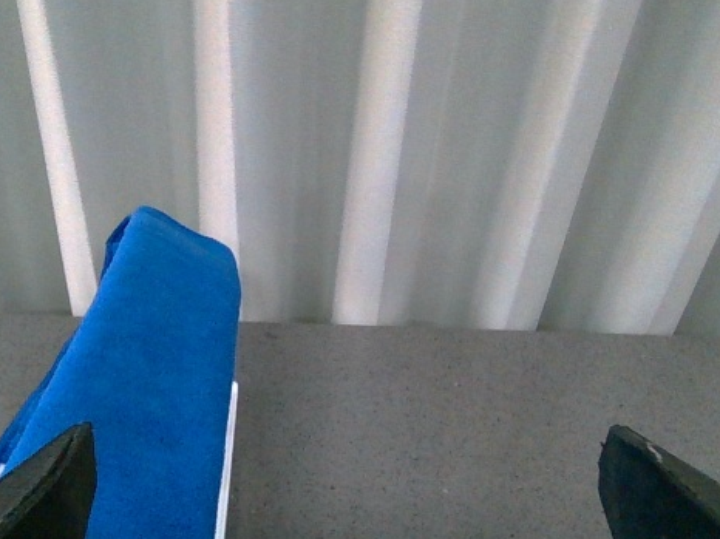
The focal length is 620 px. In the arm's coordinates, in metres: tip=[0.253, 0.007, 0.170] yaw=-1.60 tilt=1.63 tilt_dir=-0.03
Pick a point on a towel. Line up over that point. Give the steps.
Towel: pixel (139, 420)
Spot straight below the gripper: below the picture
Gap right in the picture: about -0.080 m
Gap up in the picture: about 0.186 m
Picture right, in the arm's axes = (cos(yaw), sin(yaw)) = (cos(-1.60), sin(-1.60)) = (-0.029, -1.000)
Picture up, in the arm's axes = (-sin(yaw), cos(yaw)) = (1.000, -0.029)
Move = gap right * picture right + gap up * picture up = -0.080 * (-0.029, -1.000) + 0.186 * (1.000, -0.029) = (0.188, 0.075) m
Target = tip + move = (0.253, 0.007) + (0.188, 0.075) = (0.441, 0.082) m
Distance to move = sqrt(0.188^2 + 0.075^2) = 0.202 m
Lined up before moving (within 0.02 m)? 0.202 >= 0.02, so no
